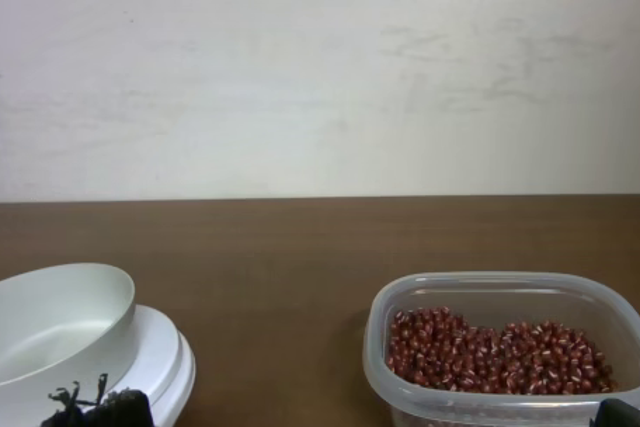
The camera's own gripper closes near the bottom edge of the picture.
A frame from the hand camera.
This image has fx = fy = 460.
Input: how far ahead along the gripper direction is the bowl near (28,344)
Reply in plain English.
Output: The approach-axis offset between the TCP and the bowl near (28,344) is 0.184m.
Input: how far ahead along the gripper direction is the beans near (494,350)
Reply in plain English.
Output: The approach-axis offset between the TCP and the beans near (494,350) is 0.164m.
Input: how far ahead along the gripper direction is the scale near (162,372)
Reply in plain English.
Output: The approach-axis offset between the TCP and the scale near (162,372) is 0.163m.
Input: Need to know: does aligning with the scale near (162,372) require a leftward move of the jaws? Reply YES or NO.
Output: YES
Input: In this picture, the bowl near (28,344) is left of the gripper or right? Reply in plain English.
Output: To line up with the bowl near (28,344), the gripper must shift left.
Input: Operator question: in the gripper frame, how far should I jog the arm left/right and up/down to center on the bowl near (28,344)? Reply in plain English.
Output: Aligning the claw with the bowl near (28,344) in the gripper's frame takes 0.242m to the left and 0.117m down.
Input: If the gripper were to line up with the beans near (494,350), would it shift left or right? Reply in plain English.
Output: The side of the gripper that the beans near (494,350) is on is the right.
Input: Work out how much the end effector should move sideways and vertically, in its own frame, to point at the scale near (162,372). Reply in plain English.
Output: Aligning the claw with the scale near (162,372) in the gripper frame takes 0.141m to the left and 0.123m down.
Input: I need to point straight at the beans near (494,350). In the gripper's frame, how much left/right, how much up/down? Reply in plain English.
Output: Aligning the claw with the beans near (494,350) in the gripper's own frame takes 0.073m to the right and 0.104m down.
